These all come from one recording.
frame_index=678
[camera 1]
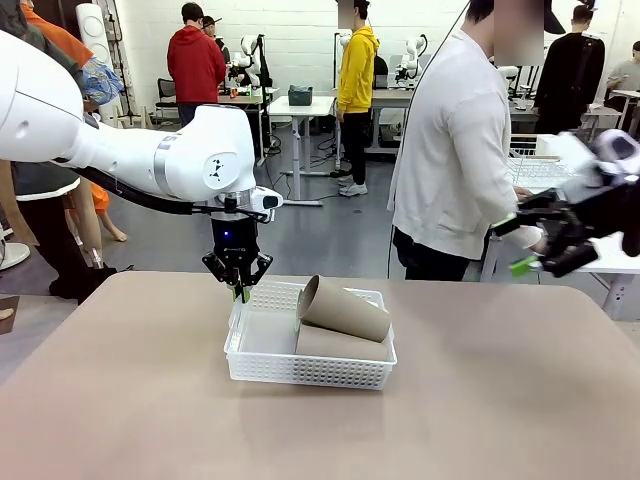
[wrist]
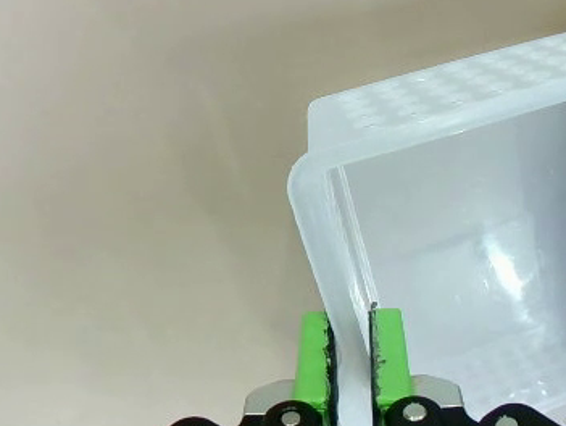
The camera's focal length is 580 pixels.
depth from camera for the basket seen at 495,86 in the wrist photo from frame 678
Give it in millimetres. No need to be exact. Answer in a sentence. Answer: The depth is 136 mm.
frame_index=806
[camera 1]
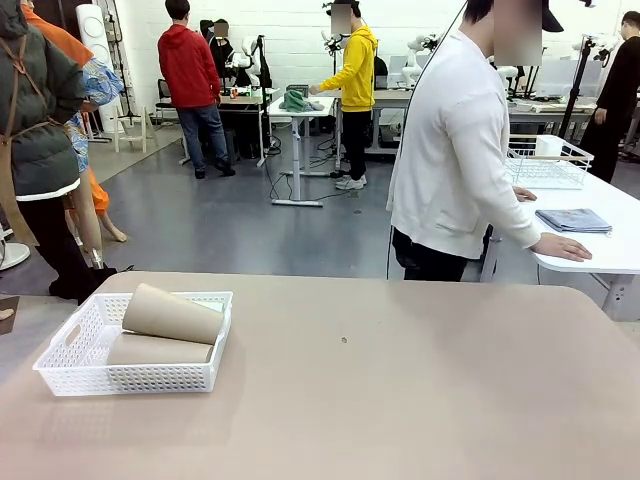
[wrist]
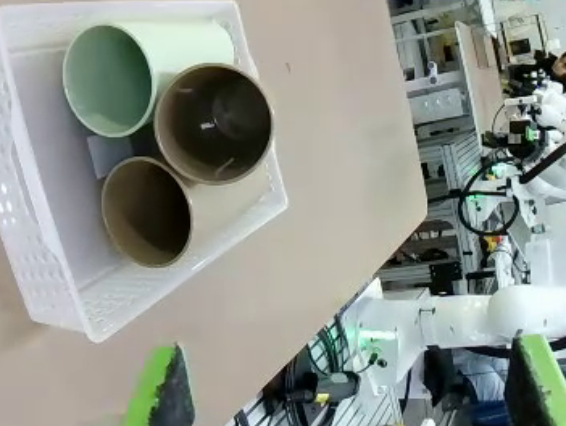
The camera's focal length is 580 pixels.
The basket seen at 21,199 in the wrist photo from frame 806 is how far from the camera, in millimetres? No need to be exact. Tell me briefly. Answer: 349 mm or so.
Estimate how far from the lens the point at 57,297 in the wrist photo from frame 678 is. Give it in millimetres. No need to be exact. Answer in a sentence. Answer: The camera is 280 mm from the point at 57,297 in the wrist photo from frame 678.
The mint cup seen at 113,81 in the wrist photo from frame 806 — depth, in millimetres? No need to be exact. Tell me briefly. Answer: Estimated at 447 mm.
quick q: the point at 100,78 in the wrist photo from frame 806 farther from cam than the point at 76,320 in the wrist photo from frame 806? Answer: Yes
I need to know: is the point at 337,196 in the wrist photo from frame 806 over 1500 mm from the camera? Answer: No
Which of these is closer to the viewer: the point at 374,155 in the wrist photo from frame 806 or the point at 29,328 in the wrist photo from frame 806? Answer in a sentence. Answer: The point at 29,328 in the wrist photo from frame 806 is nearer the lens.
